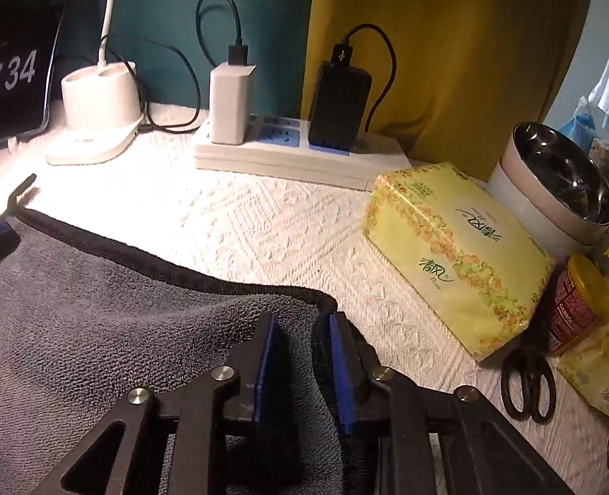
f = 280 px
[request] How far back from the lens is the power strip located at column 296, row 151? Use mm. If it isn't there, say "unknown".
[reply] 210
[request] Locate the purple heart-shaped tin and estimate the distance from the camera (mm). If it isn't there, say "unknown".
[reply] unknown
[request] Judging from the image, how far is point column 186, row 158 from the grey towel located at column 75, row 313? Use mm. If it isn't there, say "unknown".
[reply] 160
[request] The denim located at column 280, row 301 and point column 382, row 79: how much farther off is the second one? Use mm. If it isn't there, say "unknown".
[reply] unknown
